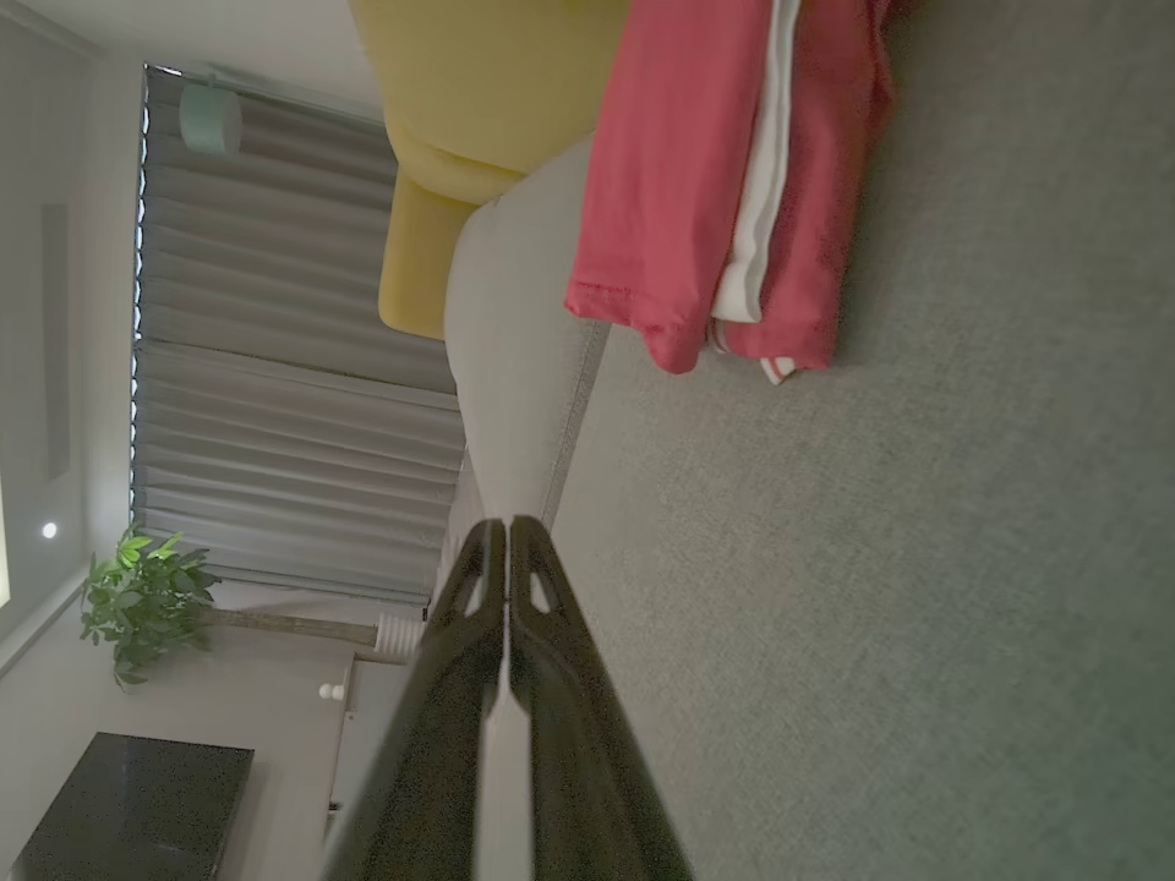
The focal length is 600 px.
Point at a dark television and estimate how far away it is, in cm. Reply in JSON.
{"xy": [138, 817], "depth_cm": 239.3}
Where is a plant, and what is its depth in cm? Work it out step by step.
Location: (143, 589)
Edge pixels: (136, 682), (153, 550)
Size in pixels = √((153 − 136)² + (682 − 550)²) = 133 px
True size ≈ 71.0 cm
Distance from the camera = focal length × true size / size in pixels = 600 × 71.0 / 133 = 320.3 cm
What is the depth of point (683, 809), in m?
0.21
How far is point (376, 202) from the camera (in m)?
3.35
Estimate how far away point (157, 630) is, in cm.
318.8
